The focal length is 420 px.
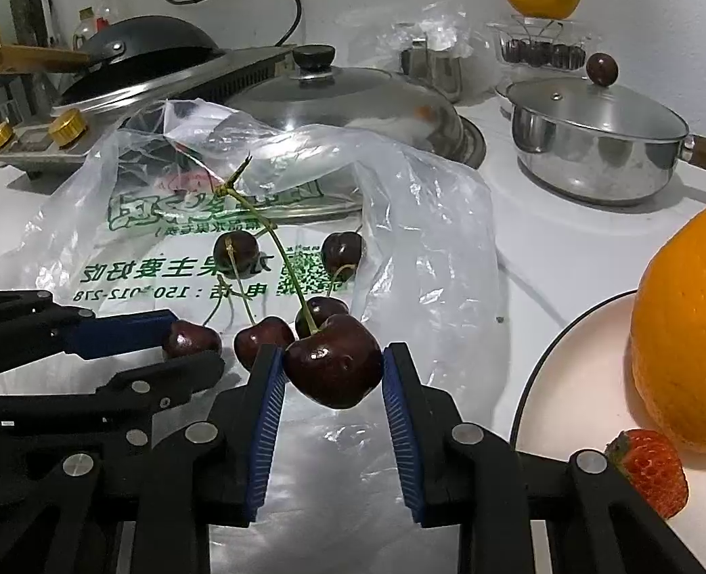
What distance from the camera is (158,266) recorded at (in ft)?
0.873

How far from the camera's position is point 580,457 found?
0.070 meters

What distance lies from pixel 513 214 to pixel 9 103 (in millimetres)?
855

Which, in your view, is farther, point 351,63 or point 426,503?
point 351,63

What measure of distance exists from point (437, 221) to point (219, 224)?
182 millimetres

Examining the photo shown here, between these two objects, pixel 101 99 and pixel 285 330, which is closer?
pixel 285 330

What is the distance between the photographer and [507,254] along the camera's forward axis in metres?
0.249

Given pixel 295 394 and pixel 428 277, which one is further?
pixel 295 394

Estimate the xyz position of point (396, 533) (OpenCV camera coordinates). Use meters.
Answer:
(0.016, 0.087, 0.129)

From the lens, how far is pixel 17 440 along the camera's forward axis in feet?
0.277

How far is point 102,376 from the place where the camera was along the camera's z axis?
7.48 inches

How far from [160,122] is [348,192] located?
16.2cm

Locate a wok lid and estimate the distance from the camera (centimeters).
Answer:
[352, 107], 33.4 centimeters

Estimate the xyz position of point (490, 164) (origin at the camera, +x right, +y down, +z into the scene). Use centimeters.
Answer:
(12.5, -10.8, 35.2)

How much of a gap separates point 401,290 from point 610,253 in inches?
6.98

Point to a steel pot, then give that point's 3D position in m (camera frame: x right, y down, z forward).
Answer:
(596,140), at (0.173, -0.098, 0.245)

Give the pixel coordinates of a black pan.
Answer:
(149,39)

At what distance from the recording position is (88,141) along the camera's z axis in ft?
1.021

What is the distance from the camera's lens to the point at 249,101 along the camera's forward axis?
35.9 cm

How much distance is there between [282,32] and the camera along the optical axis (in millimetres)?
612
